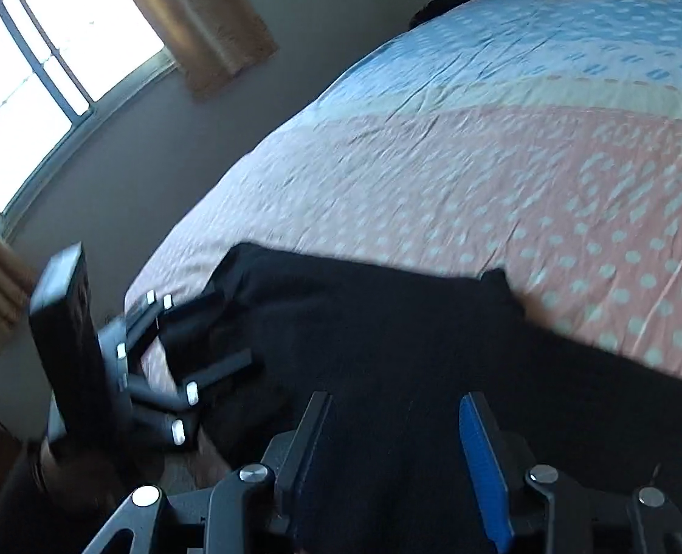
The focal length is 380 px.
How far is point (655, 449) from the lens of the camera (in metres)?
0.091

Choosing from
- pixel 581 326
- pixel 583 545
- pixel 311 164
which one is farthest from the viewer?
pixel 311 164

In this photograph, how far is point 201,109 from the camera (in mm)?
1241

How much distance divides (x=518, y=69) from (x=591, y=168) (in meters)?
0.247

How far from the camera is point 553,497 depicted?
0.057 metres

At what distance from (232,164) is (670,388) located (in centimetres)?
147.3

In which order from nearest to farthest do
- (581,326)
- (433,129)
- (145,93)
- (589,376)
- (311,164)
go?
(589,376), (581,326), (433,129), (311,164), (145,93)

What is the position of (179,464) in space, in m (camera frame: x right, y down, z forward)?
(-0.128, 0.138, 0.240)

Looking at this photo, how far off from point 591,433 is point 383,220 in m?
0.224

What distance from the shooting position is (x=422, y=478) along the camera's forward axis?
14.3 centimetres

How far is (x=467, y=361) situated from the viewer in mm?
164

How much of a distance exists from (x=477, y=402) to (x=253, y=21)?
5.152 feet

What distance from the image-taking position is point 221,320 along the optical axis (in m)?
0.294

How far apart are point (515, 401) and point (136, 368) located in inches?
9.97

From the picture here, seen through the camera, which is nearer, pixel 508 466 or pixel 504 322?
pixel 508 466

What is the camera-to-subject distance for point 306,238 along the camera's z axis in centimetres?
33.9

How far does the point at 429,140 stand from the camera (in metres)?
0.354

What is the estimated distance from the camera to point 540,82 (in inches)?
13.02

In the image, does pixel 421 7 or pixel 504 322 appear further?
pixel 421 7

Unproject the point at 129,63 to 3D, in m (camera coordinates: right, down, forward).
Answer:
(-0.851, -0.828, 1.101)

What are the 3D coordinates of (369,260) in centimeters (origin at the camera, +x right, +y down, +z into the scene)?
(2.1, -1.2, 27.4)

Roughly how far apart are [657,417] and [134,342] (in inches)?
12.46

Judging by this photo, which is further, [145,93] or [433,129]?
[145,93]
